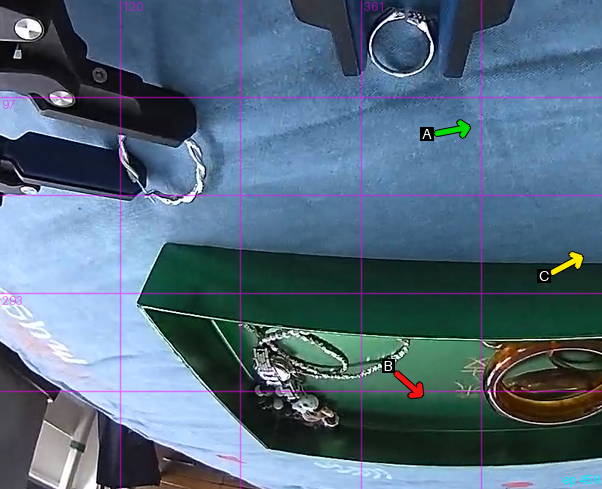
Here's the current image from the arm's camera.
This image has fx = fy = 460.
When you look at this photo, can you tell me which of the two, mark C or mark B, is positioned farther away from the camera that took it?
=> mark B
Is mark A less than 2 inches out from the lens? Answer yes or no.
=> no
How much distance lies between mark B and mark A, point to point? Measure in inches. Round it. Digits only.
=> 8
